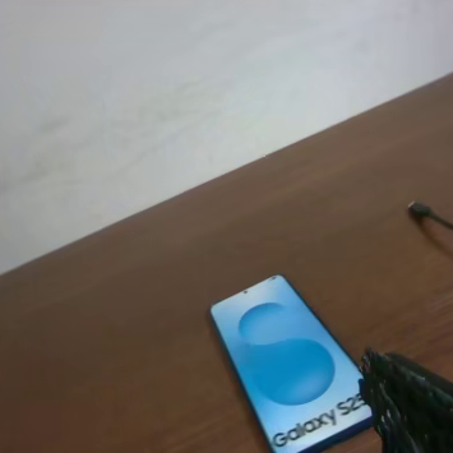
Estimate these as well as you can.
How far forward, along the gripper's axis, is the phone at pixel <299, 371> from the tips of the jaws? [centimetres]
Roughly 14.1 cm.
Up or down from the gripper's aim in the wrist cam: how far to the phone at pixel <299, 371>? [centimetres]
14.5 cm down.
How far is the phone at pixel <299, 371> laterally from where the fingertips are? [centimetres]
8.0 cm right.
